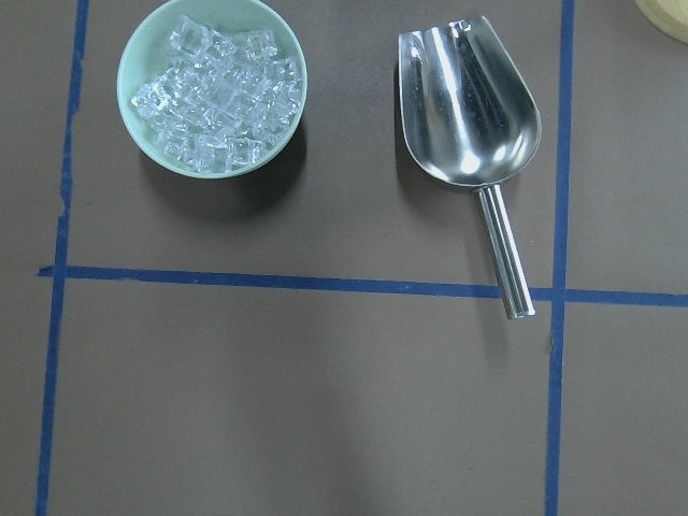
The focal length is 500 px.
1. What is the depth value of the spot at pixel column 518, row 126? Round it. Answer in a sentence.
I'd say 36 centimeters.
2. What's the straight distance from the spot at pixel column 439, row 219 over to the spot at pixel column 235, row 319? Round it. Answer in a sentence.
It comes to 18 centimeters.
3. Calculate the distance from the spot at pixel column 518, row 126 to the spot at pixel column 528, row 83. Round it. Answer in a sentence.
That's roughly 6 centimeters.
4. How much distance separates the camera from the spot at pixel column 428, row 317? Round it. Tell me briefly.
About 39 centimeters.
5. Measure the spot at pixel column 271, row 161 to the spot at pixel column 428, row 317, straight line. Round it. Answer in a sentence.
It's about 18 centimeters.
